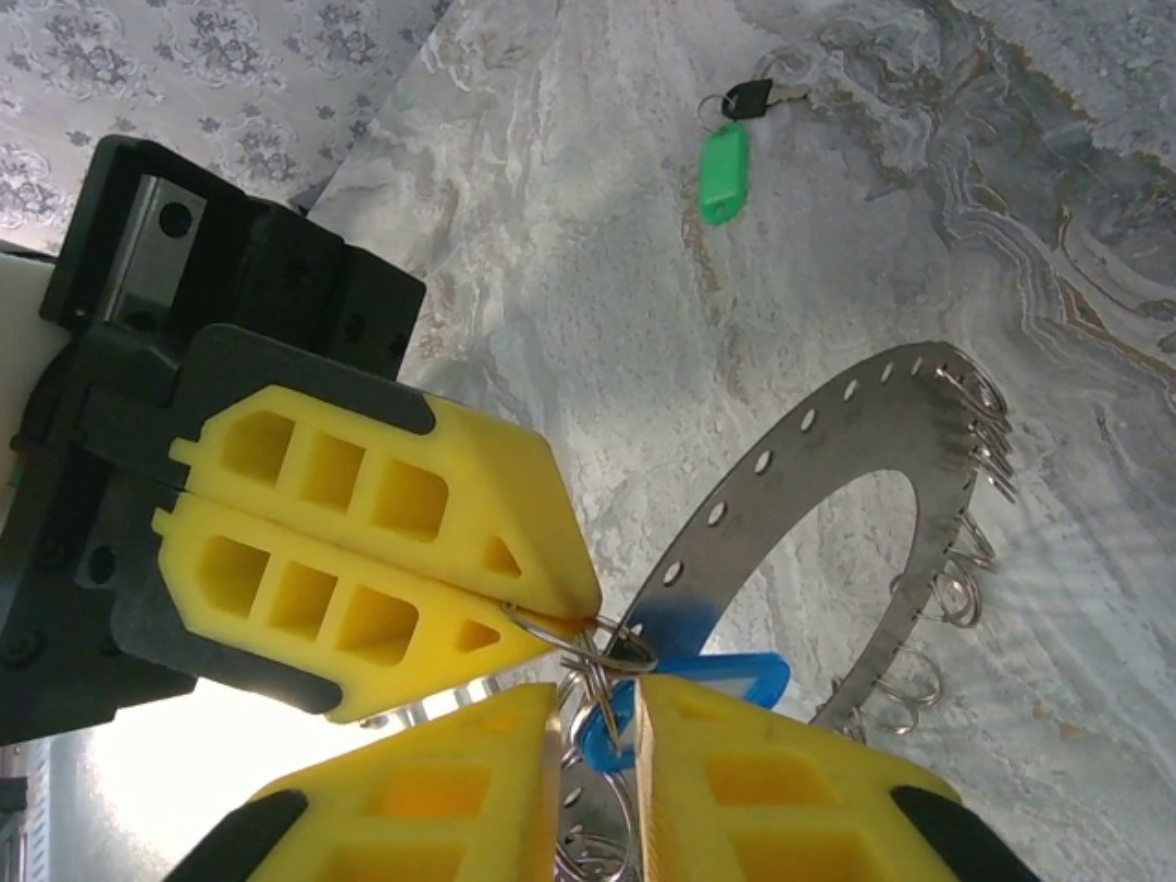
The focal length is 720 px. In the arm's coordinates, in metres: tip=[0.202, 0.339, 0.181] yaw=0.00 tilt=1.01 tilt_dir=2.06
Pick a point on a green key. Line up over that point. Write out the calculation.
Green key: at (724, 147)
Where the gripper would land: (928, 726)
Error right in the image: about -0.036 m
Error up in the image: about 0.239 m
Image right, in the arm's axes = (cos(yaw), sin(yaw)) = (cos(0.00), sin(0.00)) = (1.000, 0.000)
Image up, in the arm's axes = (-sin(yaw), cos(yaw)) = (0.000, 1.000)
Move = error right * image right + error up * image up = -0.036 * (1.000, 0.000) + 0.239 * (0.000, 1.000) = (-0.036, 0.239) m
Goal = tip + move = (0.202, 0.339) + (-0.036, 0.239) = (0.166, 0.578) m
Length of the move = sqrt((-0.036)^2 + 0.239^2) = 0.242 m
Lined up before moving (within 0.02 m)? 0.242 >= 0.02, so no
